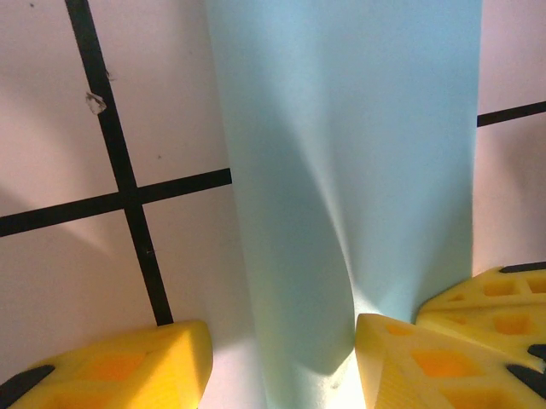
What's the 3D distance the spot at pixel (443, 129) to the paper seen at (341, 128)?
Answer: ~1.5 inches
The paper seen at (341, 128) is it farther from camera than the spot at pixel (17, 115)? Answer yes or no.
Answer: yes
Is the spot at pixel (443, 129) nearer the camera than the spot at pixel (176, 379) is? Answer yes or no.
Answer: no
